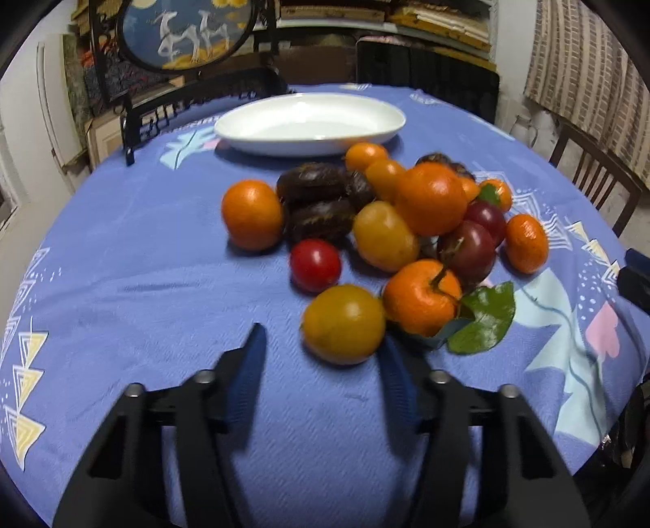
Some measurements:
Counting pixel columns from the left edge, does the yellow fruit at column 344, row 323 sit in a lower-numbered column than the green leaf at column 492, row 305? yes
If this photo were flipped horizontally, which side of the green leaf would the yellow fruit at column 344, row 323 appear on, right or left? right
